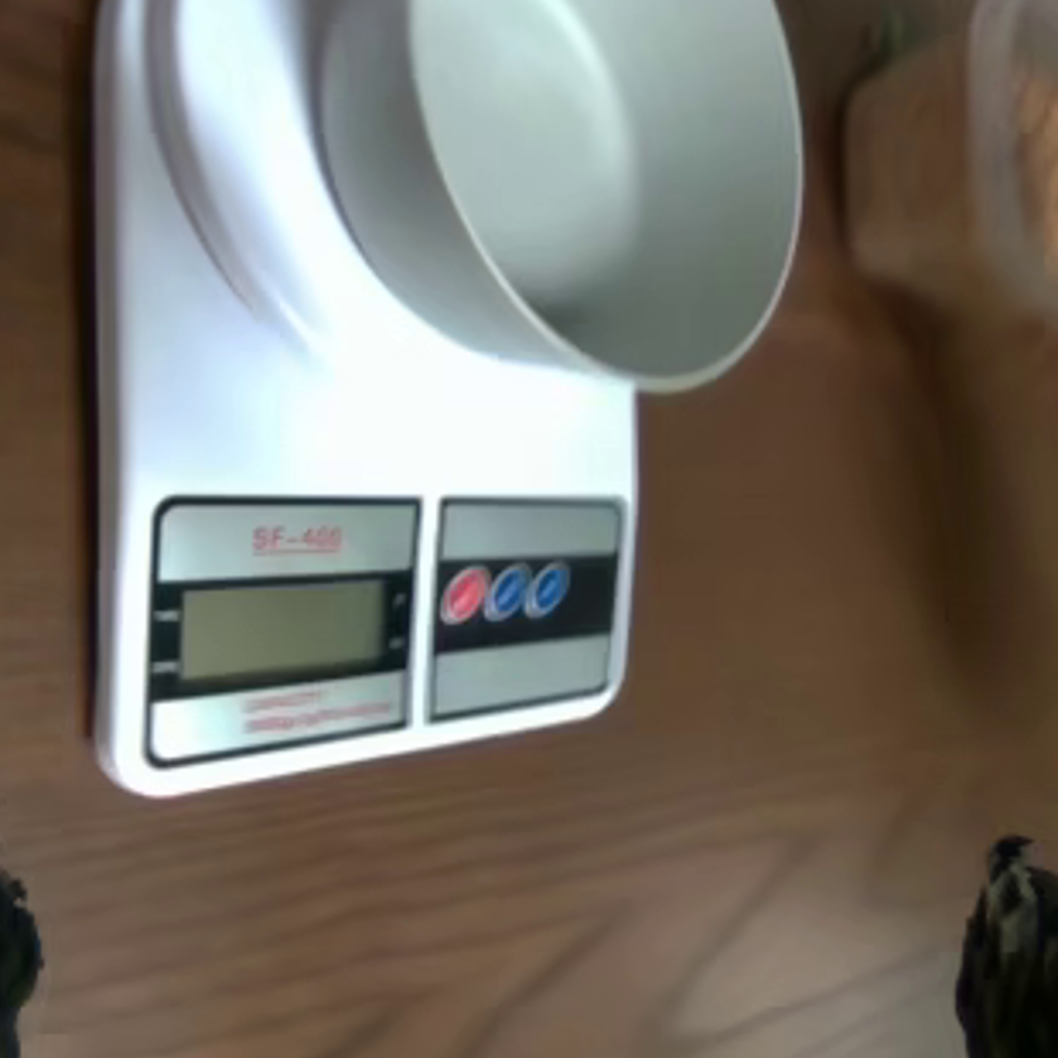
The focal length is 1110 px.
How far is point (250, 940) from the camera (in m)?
0.257
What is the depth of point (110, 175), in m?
0.218
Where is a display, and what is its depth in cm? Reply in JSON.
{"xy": [267, 629], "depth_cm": 24.0}
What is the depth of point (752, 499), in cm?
39.7
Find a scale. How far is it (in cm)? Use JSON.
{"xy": [366, 489], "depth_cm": 25.4}
